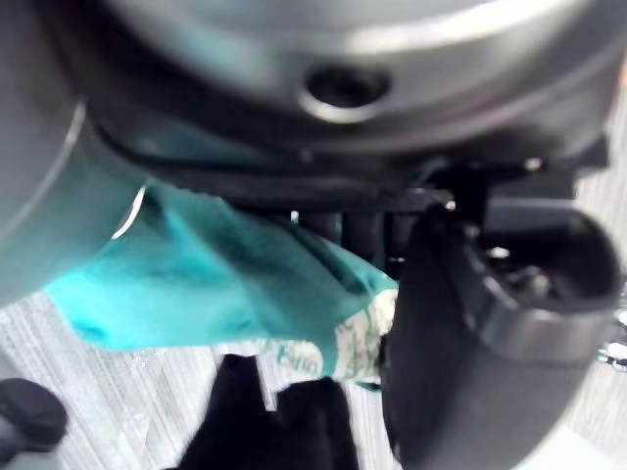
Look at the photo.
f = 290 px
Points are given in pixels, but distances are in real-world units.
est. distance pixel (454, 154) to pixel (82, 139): 7.2 centimetres.
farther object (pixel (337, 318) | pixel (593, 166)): Pixel (337, 318).
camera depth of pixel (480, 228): 5.1 centimetres.
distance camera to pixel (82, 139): 5.9 centimetres.
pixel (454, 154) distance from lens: 4.9 centimetres.
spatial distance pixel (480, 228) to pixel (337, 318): 5.0 centimetres.
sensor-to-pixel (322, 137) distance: 4.7 centimetres.
